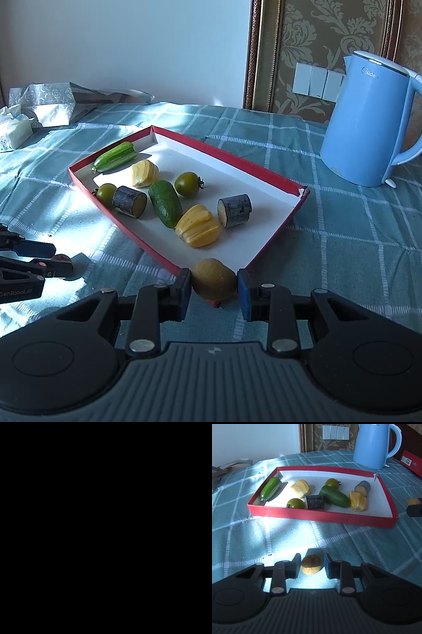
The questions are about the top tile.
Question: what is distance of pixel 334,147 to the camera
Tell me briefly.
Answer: Pixel 334,147 has a depth from the camera of 397 mm.

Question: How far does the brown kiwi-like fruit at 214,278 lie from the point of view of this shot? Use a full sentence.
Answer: The z-distance from the camera to the brown kiwi-like fruit at 214,278 is 131 mm.

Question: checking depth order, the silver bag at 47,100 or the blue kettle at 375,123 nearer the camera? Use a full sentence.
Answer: In the comparison between the silver bag at 47,100 and the blue kettle at 375,123, the closer to the camera is the blue kettle.

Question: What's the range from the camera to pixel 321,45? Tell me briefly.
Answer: The depth of pixel 321,45 is 478 mm.

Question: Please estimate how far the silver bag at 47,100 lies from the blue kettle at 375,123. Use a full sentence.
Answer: distance from the silver bag at 47,100 to the blue kettle at 375,123 is roughly 758 mm

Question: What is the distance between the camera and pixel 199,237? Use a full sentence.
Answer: In this image, the depth of pixel 199,237 is roughly 268 mm.

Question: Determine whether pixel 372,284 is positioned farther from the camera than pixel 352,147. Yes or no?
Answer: no

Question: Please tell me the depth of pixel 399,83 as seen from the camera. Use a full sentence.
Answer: From where the picture was taken, pixel 399,83 is about 253 mm away.

